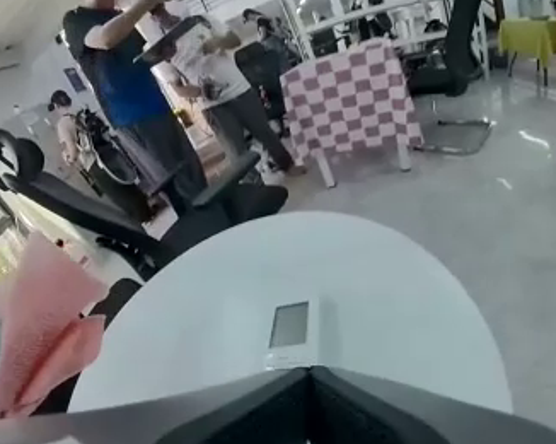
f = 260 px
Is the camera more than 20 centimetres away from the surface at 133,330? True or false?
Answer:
true
